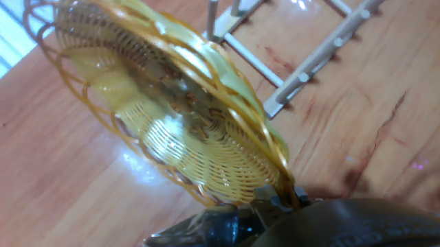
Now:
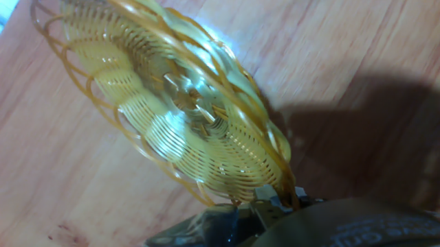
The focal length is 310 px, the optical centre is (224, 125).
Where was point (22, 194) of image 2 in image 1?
out of view
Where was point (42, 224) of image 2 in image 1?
out of view
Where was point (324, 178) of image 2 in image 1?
out of view
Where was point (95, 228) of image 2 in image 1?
out of view
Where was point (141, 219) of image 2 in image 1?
out of view
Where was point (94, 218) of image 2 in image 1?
out of view
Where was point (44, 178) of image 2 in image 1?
out of view
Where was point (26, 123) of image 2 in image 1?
out of view
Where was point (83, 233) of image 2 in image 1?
out of view
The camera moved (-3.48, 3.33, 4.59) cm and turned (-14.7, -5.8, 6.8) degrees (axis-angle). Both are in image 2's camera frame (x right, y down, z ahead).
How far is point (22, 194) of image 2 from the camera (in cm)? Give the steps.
In image 1: out of view, so can't triangulate
Estimated depth ~ 35.8 cm
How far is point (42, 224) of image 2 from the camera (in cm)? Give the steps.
In image 1: out of view, so can't triangulate
Estimated depth ~ 36.2 cm
